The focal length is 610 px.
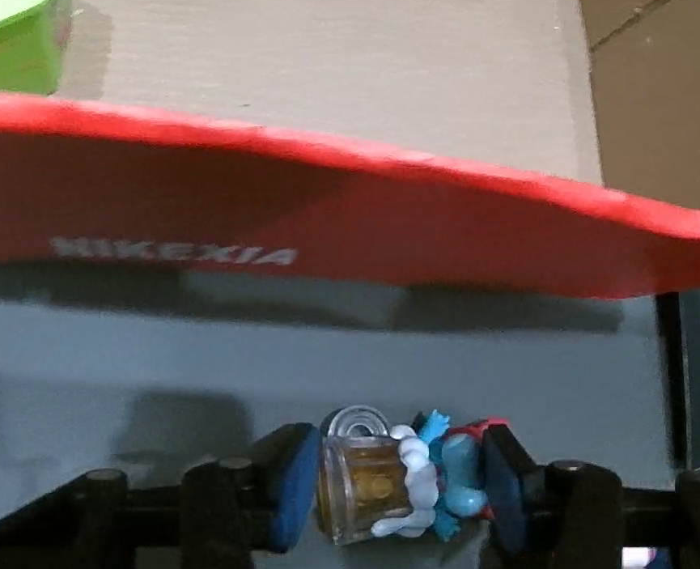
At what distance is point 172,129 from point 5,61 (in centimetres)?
10.5

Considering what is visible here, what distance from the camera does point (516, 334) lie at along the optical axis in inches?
7.62

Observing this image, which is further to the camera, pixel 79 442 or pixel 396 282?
pixel 396 282

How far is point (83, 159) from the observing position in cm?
7.3

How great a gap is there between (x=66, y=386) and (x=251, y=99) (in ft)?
0.329

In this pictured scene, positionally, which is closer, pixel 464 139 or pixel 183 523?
pixel 183 523

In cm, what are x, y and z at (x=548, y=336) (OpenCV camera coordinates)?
(6.7, 1.7, 19.7)

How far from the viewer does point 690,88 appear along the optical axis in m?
0.167

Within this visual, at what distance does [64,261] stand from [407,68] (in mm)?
126

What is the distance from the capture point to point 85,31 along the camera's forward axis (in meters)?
0.168

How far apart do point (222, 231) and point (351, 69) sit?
0.102 meters

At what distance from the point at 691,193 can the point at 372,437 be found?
0.403 feet

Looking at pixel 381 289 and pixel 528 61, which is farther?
pixel 528 61

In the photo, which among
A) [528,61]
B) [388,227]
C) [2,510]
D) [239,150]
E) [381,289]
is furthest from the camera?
[528,61]

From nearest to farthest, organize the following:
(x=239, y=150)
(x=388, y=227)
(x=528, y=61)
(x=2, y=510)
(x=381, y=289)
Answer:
(x=239, y=150), (x=388, y=227), (x=2, y=510), (x=381, y=289), (x=528, y=61)

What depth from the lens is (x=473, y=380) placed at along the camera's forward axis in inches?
7.32

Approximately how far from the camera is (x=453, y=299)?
0.622 feet

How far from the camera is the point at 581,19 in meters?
0.226

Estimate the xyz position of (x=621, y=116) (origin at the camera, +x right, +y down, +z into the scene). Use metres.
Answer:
(0.099, -0.063, 0.202)

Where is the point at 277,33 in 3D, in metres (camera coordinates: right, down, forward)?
(-0.025, -0.082, 0.186)

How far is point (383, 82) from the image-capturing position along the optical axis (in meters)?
0.194

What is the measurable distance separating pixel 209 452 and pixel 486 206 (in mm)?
108

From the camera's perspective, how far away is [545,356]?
0.640ft
